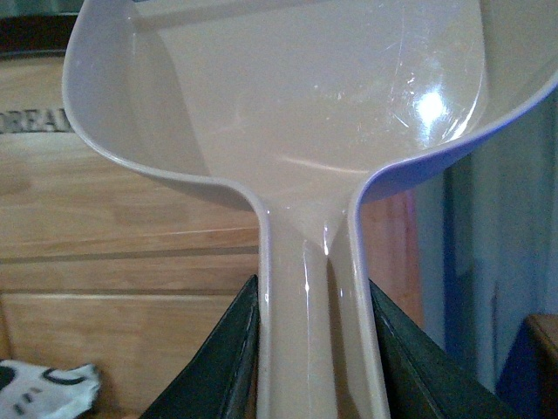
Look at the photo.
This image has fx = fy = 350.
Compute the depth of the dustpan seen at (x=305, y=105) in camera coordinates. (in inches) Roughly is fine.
7 in

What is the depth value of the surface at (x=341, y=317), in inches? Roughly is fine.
3 in

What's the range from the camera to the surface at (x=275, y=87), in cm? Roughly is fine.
19 cm

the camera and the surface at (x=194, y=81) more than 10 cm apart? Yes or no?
yes

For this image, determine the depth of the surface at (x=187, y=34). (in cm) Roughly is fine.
21 cm

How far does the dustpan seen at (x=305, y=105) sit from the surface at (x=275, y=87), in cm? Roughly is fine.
2 cm

